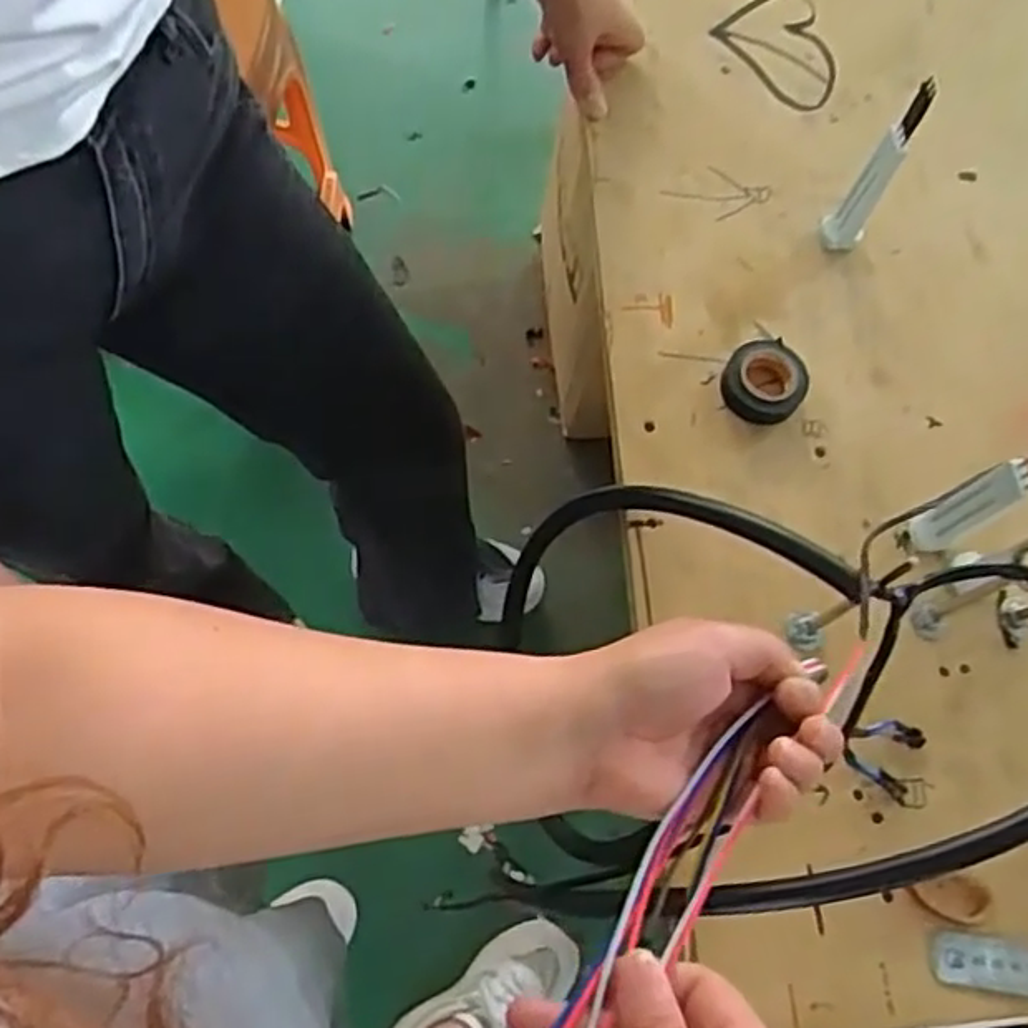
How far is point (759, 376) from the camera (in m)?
0.61
